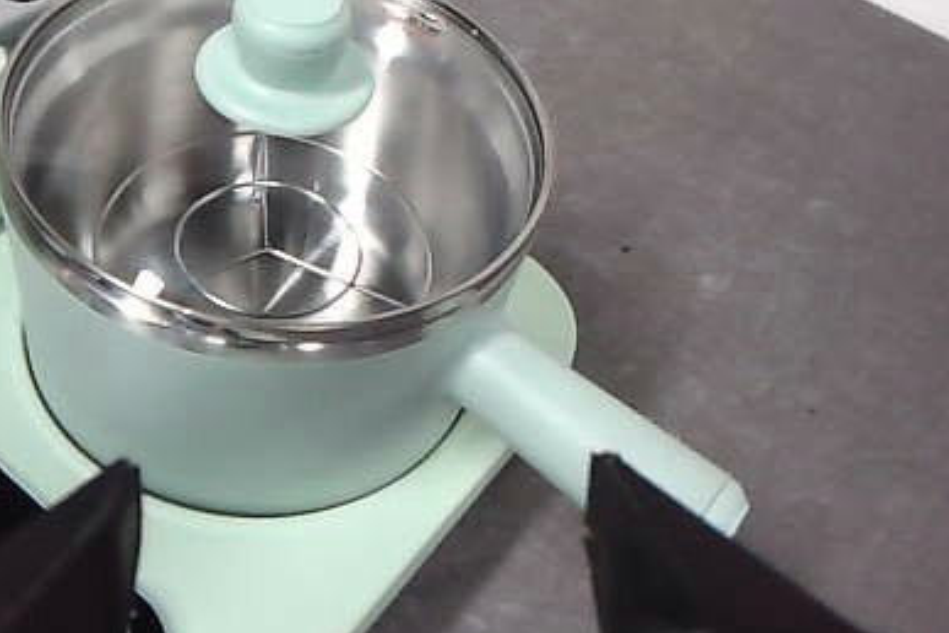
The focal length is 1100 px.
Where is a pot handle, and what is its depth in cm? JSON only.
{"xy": [557, 418], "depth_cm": 29.6}
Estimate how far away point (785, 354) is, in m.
0.475
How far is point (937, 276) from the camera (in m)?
0.520
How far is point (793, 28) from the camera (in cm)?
64.4
